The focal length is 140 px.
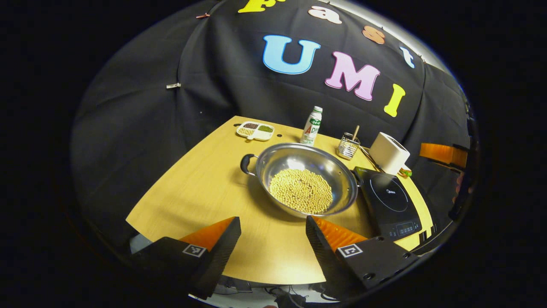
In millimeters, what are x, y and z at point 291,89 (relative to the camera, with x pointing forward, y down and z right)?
(702, -441, 105)

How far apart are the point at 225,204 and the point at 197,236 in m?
0.202

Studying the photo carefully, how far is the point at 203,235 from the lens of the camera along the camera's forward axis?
92 millimetres

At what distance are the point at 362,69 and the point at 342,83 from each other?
0.210 m

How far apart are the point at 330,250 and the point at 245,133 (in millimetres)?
549

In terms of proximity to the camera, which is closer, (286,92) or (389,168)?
(389,168)

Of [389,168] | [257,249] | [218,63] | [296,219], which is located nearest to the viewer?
[257,249]

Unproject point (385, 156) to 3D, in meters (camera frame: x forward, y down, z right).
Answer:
(0.511, -0.002, 0.559)

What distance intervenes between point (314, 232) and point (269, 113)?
30.68 inches

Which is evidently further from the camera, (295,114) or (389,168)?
(295,114)

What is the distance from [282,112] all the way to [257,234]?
73.7cm

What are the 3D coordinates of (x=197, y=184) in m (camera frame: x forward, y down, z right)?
(0.307, 0.082, -0.194)

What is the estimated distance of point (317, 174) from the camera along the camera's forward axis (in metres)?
0.414

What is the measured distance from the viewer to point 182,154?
0.751 meters

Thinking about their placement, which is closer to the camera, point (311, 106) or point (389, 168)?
point (389, 168)

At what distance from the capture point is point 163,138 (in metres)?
0.602

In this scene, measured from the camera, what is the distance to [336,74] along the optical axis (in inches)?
24.06

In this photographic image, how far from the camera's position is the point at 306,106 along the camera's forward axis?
759mm

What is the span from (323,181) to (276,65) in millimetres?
709

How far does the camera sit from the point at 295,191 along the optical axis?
343 millimetres

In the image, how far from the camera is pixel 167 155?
0.663 meters

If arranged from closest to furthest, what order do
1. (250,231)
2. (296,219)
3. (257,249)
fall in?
(257,249) → (250,231) → (296,219)

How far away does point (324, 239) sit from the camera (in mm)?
90
